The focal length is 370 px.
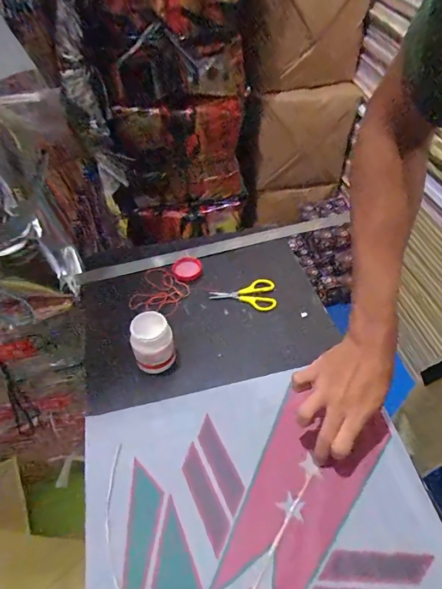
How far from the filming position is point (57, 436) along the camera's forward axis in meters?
0.97

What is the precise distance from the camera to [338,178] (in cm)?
159.2

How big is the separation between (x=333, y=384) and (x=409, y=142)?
0.909 ft

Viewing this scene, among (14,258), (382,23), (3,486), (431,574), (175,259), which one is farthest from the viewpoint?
(382,23)

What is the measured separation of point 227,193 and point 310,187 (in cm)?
41.1

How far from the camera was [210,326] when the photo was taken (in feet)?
2.01

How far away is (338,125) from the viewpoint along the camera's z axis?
1435mm

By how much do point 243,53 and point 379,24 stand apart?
56.0cm

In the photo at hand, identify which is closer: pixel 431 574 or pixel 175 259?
pixel 431 574

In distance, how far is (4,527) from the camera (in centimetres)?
91.0

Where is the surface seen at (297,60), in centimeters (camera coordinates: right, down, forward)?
(24.2, -73.8, 117.1)

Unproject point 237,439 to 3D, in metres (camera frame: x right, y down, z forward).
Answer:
(0.021, 0.193, 0.494)

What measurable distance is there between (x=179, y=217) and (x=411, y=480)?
1163 millimetres

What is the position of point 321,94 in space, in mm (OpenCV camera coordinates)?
(356, -713, 1320)

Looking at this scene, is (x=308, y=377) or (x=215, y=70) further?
(x=215, y=70)

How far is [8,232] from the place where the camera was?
560 millimetres

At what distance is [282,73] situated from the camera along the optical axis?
117.0cm

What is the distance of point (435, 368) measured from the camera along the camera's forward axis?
0.60 m

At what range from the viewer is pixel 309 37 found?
3.802 feet

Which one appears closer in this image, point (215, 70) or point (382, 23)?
point (215, 70)

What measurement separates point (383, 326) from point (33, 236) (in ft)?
1.74

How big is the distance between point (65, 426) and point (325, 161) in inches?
52.71

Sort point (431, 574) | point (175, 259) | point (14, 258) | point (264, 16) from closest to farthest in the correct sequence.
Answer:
1. point (431, 574)
2. point (14, 258)
3. point (175, 259)
4. point (264, 16)
